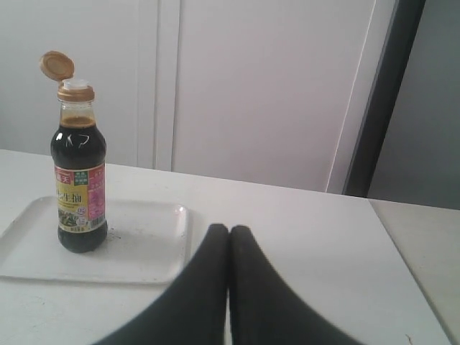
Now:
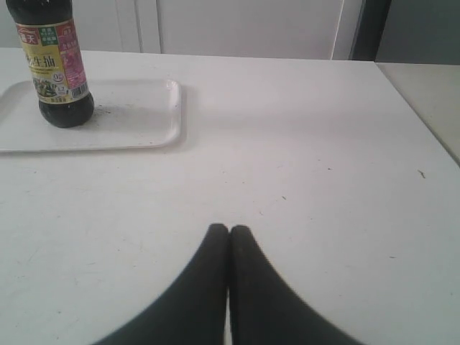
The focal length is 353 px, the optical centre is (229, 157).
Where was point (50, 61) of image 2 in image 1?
[78, 198]
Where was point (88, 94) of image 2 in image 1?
[104, 222]
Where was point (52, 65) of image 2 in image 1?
[79, 200]
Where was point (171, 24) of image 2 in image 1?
[184, 133]
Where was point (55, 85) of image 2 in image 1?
[77, 217]
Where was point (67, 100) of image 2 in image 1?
[85, 229]
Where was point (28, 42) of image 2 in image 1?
[62, 181]
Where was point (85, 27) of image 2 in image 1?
[106, 128]
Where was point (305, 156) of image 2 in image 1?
hidden
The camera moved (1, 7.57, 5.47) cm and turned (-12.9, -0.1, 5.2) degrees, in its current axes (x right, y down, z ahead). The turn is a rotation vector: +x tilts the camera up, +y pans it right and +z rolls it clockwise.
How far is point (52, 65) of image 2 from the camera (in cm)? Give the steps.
Match in image 1: (79, 200)
Lens distortion: small
Corrected for the turn = (79, 200) rotated by (12.9, 0.1, -5.2) degrees = (82, 134)
Shift in y = 134 - 65 = 69 px
Pixels from centre = 134 - 157 = -23 px
Depth = (focal length × move down - pixels from centre × move ahead) / shift = (353 × 7.57 - (-23) × 5.47) / 69 = (2672.21 - (-125.81)) / 69 = 2798.02 / 69 = 40.6 cm
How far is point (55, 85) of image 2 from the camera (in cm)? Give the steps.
Match in image 1: (77, 217)
Lens distortion: small
Corrected for the turn = (77, 217) rotated by (12.9, 0.1, -5.2) degrees = (83, 150)
Shift in y = 150 - 85 = 65 px
Pixels from centre = 150 - 157 = -7 px
Depth = (focal length × move down - pixels from centre × move ahead) / shift = (353 × 7.57 - (-7) × 5.47) / 65 = (2672.21 - (-38.29)) / 65 = 2710.5 / 65 = 41.7 cm
